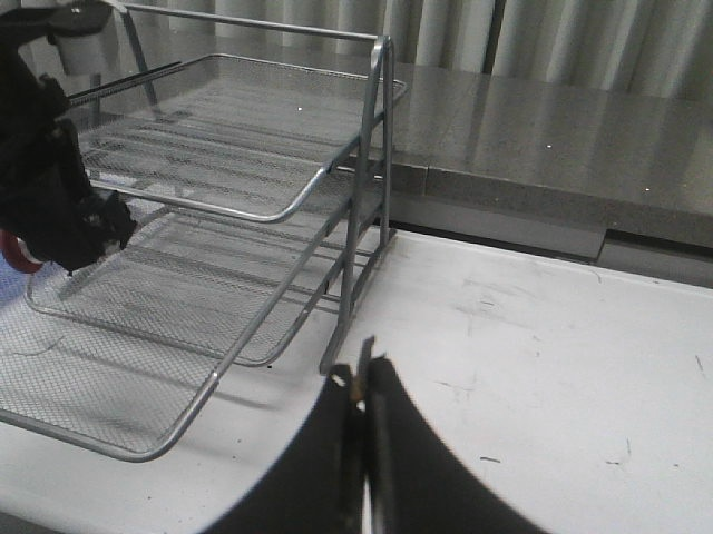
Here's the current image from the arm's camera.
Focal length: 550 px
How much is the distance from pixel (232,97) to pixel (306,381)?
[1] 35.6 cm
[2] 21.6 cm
1

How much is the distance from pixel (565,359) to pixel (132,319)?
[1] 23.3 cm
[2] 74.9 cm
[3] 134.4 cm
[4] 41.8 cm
4

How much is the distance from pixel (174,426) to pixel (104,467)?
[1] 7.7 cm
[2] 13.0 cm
2

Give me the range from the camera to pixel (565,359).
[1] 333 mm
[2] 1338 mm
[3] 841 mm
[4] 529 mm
4

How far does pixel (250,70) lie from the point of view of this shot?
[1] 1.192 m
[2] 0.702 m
2

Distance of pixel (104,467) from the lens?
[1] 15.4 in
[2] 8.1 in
1

